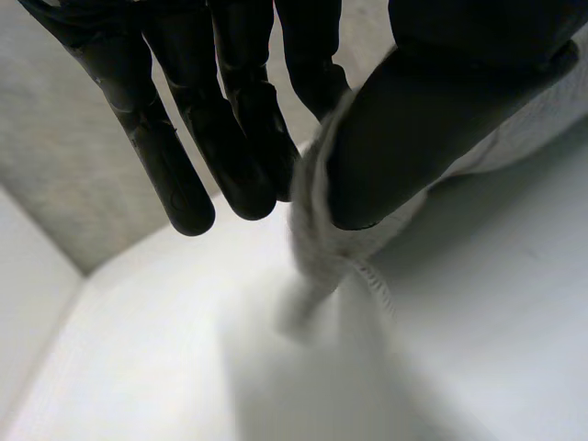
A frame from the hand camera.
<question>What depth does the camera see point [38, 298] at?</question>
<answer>About 19.9 inches.</answer>
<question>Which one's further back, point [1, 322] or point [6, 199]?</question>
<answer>Point [6, 199] is the more distant one.</answer>
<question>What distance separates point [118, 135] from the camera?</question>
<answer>I'd say 23.3 inches.</answer>
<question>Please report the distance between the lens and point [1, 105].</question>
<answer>Estimated at 21.0 inches.</answer>
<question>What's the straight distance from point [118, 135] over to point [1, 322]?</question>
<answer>Approximately 12.4 inches.</answer>
